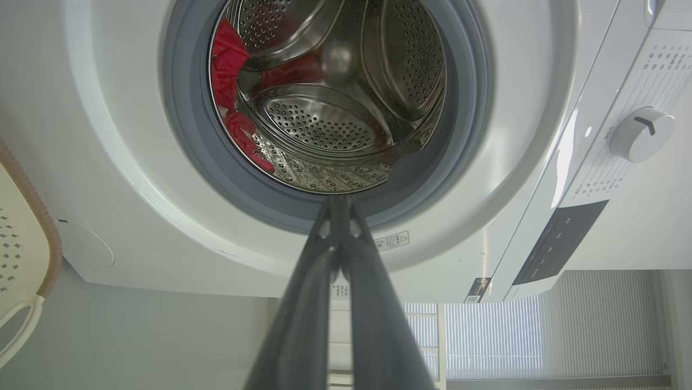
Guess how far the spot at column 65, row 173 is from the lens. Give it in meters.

0.326

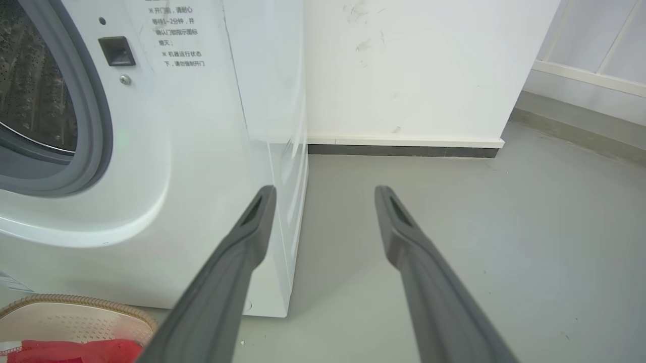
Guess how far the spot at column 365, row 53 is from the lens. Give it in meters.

0.727

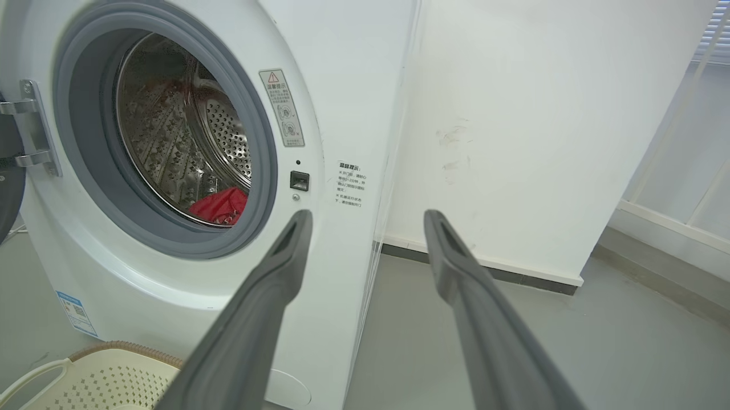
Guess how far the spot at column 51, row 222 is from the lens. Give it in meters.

0.439

